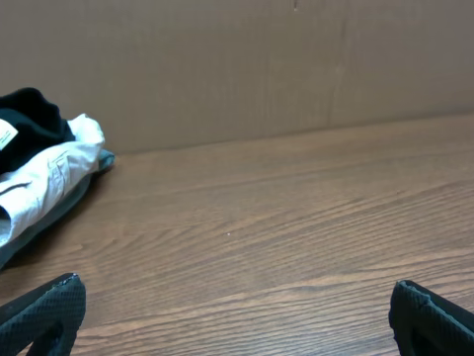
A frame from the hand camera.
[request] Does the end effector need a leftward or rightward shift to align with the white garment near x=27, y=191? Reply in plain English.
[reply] Pretty sure it's left.
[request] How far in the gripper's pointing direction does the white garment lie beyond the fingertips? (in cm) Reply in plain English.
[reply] Approximately 20.0 cm.
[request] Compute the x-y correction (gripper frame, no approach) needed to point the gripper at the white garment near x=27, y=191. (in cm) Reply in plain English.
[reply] You'd move 20.6 cm to the left and 7.4 cm down.
